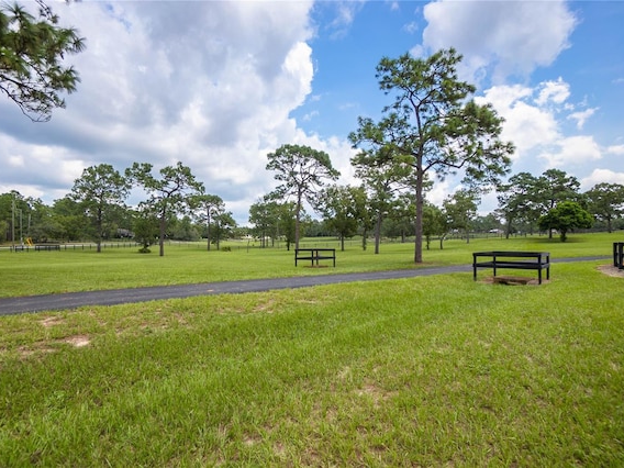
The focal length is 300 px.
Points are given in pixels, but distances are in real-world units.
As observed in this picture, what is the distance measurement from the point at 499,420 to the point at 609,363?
6.82 feet

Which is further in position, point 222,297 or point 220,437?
point 222,297

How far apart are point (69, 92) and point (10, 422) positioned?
8.72m

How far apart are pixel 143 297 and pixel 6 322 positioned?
2.48 metres

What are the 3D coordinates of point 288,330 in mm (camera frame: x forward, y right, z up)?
(4847, -386, -1565)

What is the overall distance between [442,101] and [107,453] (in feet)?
62.3

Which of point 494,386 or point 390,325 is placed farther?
point 390,325

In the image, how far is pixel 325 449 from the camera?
7.21 feet

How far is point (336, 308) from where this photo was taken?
237 inches

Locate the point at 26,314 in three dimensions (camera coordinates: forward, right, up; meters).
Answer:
(5.75, -5.53, -1.56)

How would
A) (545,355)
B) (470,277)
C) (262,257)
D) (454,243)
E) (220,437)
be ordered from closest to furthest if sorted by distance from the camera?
(220,437)
(545,355)
(470,277)
(262,257)
(454,243)

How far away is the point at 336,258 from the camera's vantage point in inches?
904

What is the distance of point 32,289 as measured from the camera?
8.70 meters

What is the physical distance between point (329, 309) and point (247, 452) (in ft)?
12.5

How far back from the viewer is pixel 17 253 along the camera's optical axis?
34.7 m

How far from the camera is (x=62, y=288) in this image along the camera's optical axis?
8886 millimetres

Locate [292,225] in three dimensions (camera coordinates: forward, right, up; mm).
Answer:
(47207, -3060, 1324)

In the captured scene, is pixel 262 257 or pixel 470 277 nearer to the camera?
pixel 470 277

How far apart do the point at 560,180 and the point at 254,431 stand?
6929 centimetres

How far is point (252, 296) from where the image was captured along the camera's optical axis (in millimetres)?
7140

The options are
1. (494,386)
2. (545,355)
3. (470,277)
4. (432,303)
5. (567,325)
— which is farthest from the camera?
(470,277)

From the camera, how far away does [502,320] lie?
201 inches

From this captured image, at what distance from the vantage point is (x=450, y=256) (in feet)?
69.5
